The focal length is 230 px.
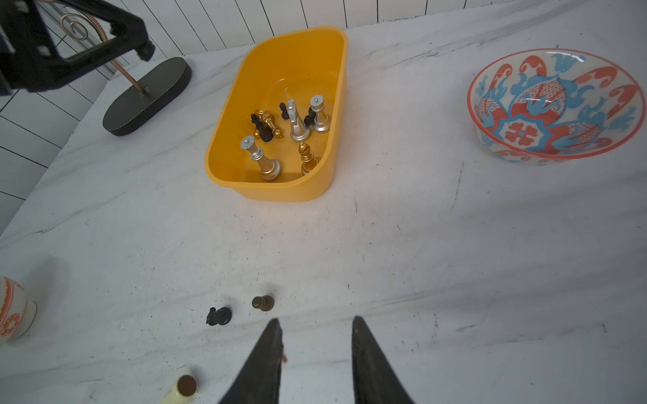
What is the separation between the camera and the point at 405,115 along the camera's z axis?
308 millimetres

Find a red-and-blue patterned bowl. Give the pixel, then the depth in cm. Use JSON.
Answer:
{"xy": [557, 104], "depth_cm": 23.3}

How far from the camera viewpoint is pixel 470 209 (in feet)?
0.780

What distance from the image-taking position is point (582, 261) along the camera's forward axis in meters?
0.196

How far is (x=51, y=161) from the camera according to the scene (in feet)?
1.837

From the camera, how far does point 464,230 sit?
23.1 cm

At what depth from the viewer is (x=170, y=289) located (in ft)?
0.983

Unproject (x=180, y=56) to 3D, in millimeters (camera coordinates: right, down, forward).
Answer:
(-341, -348, 579)

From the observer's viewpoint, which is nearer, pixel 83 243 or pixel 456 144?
pixel 456 144

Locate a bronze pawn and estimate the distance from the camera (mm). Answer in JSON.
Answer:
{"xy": [262, 303], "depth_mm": 235}

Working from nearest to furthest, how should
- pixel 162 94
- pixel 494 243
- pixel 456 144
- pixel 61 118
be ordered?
pixel 494 243, pixel 456 144, pixel 162 94, pixel 61 118

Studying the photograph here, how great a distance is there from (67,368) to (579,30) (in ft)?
2.534

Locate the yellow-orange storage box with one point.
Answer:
[280, 190]

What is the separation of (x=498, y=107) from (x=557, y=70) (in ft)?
0.164

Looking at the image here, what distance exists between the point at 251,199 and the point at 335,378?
0.710 ft

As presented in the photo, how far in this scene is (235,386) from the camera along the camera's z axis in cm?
6.2

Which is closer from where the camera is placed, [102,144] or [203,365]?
[203,365]

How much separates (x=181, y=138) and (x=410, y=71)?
0.412 meters

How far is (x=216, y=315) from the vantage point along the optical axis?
0.804 ft

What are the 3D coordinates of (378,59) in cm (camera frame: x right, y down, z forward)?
(10.4, -21.6, 36.8)
